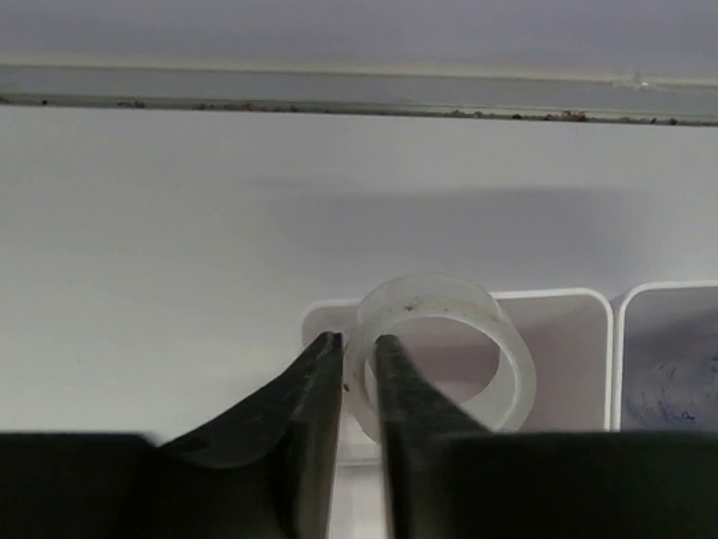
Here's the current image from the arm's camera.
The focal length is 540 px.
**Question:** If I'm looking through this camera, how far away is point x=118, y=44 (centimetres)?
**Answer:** 34.2 cm.

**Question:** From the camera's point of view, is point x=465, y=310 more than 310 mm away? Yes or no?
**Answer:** No.

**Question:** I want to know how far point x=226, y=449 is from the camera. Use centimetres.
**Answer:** 7.0 cm.

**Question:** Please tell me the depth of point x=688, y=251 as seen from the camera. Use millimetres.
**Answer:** 287 mm.

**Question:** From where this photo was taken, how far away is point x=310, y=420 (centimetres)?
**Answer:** 9.0 cm.

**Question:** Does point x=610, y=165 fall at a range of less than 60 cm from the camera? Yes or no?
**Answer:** Yes.

